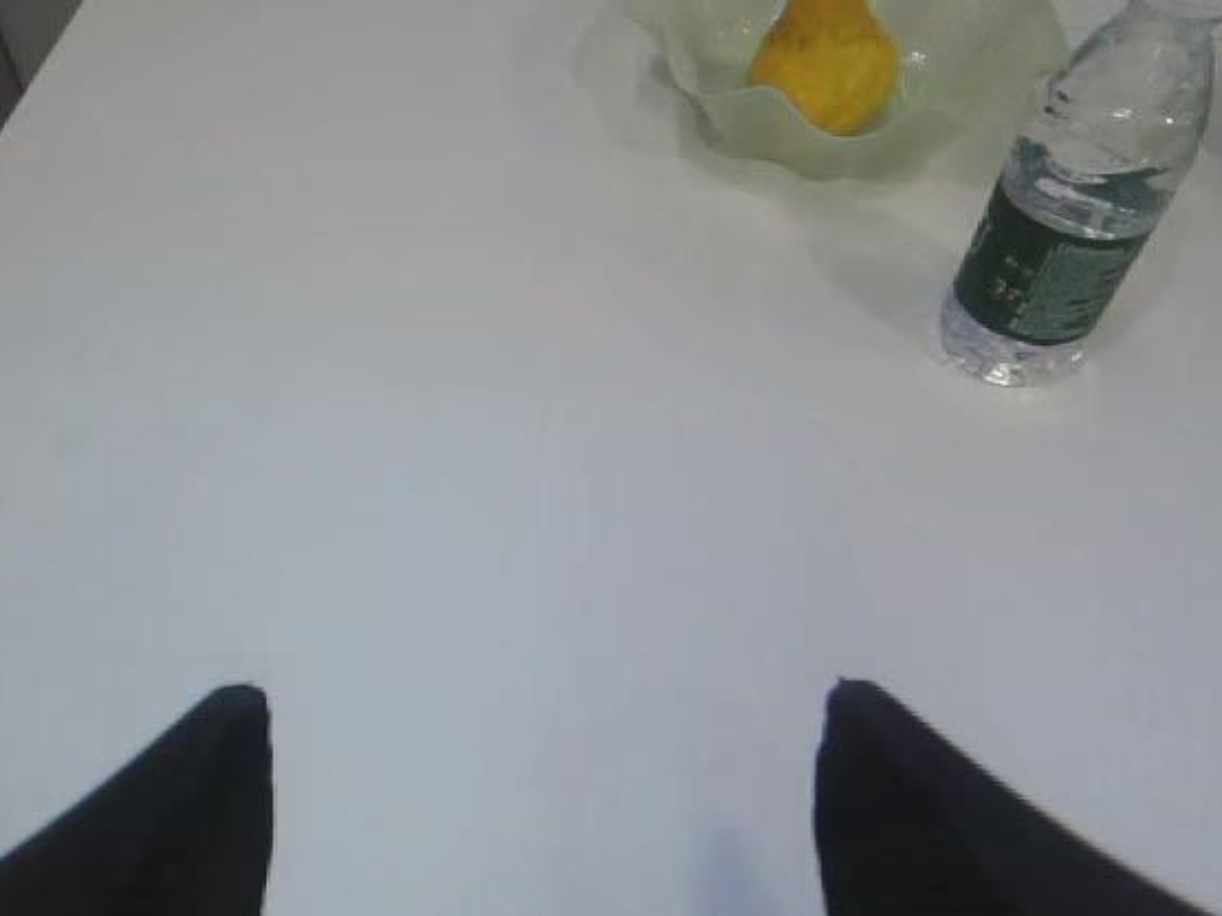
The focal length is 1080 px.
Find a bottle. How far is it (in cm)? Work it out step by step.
Pixel: (1093, 170)
Edge pixels: (1020, 132), (1161, 213)
Size in pixels = sqrt((1161 - 1020)**2 + (213 - 132)**2) = 163 px
True size ~ 5.8 cm
Depth = focal length * true size / size in pixels = 1080 * 5.8 / 163 = 38.4 cm
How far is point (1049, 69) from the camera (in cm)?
53.2
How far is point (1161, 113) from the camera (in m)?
0.371
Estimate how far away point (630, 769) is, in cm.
35.5
